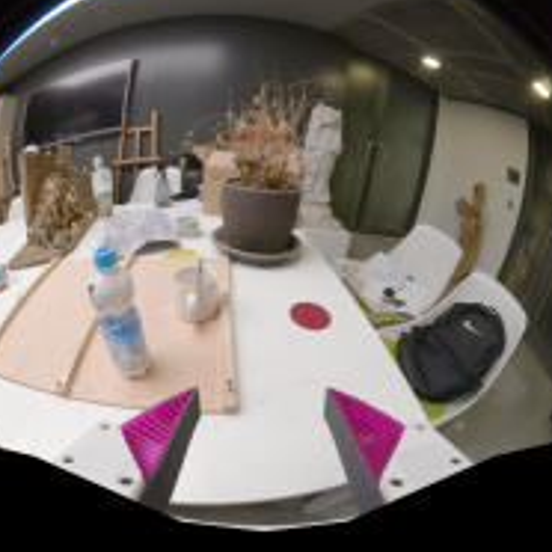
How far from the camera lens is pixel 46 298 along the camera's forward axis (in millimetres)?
444

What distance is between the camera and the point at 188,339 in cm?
43.5

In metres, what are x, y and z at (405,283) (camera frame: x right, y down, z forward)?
(0.707, 0.030, 1.297)

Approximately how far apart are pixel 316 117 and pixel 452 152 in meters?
2.404

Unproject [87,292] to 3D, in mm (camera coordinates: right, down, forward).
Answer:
(-447, 30, 497)

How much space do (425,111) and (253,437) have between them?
14.005 feet

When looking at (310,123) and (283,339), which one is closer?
(283,339)

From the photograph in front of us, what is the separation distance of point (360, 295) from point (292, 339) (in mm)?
781

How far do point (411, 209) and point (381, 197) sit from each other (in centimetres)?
63.9

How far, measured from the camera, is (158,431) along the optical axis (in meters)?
0.091

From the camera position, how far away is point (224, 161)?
3.114 ft

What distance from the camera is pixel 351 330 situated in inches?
20.71

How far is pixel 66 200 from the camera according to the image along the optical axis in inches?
26.46

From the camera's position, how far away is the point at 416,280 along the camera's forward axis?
1.268 m

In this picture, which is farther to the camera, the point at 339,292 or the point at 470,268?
the point at 470,268

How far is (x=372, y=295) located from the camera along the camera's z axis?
118.3cm

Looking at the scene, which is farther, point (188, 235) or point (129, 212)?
point (129, 212)

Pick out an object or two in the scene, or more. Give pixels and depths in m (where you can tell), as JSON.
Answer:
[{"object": "small pale cup", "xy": [200, 292], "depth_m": 0.447}, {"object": "black bag", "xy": [452, 351], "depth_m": 0.704}, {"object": "water bottle", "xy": [117, 313]}, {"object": "pale dried plant", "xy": [262, 152], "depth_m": 0.663}, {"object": "light wooden board", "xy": [66, 336], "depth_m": 0.368}, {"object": "white chair", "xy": [514, 313]}]
